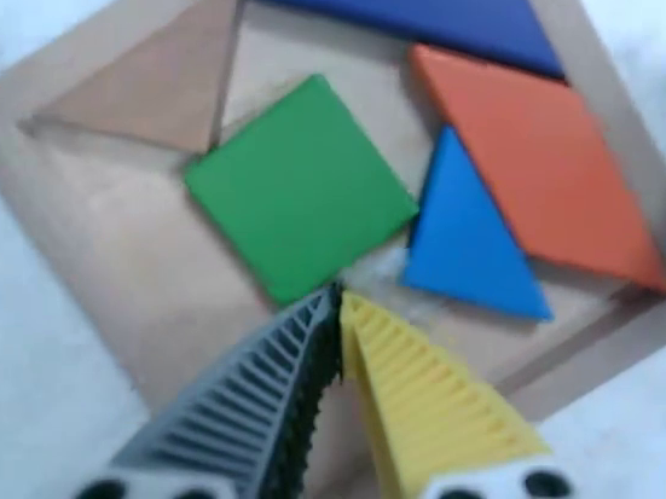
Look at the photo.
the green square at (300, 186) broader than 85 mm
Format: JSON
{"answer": false}
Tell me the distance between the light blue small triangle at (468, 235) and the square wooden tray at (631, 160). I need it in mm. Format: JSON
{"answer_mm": 38}
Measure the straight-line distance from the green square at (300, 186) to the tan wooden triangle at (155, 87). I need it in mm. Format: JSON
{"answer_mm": 37}
